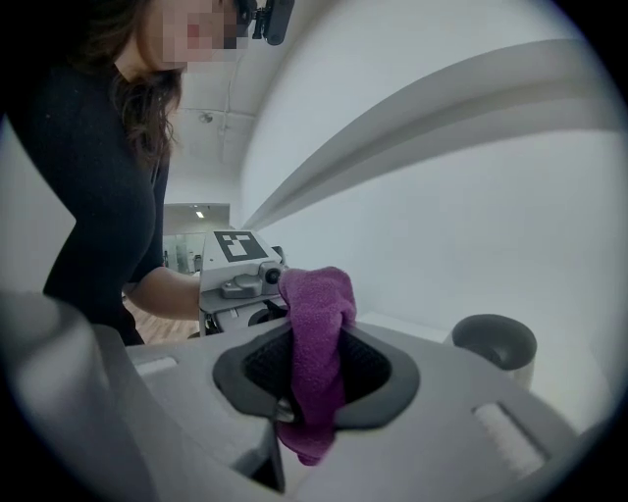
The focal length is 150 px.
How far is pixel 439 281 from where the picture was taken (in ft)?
1.234

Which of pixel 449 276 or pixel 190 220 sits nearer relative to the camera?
pixel 449 276

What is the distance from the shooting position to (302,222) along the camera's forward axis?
40.04 inches

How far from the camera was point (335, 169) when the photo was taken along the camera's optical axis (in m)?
0.698

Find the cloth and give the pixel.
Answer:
(317, 343)

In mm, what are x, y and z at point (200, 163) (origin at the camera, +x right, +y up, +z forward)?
(-2407, 1763, 2364)

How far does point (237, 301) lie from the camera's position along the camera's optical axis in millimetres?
123

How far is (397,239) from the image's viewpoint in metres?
0.487

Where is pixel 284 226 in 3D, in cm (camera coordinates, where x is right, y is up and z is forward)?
(-28.6, 18.5, 128.6)

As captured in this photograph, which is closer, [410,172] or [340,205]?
[410,172]

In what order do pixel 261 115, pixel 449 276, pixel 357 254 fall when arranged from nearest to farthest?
pixel 449 276
pixel 357 254
pixel 261 115

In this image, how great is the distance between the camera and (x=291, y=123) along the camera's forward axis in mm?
737

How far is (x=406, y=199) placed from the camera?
0.444 meters

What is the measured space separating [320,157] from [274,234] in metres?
1.050

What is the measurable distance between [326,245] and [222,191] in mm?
2927

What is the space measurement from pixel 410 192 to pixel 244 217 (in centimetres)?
208.4

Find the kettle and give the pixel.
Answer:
[495, 343]

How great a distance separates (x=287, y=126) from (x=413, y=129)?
2.540 ft

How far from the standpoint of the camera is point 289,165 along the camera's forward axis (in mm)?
771
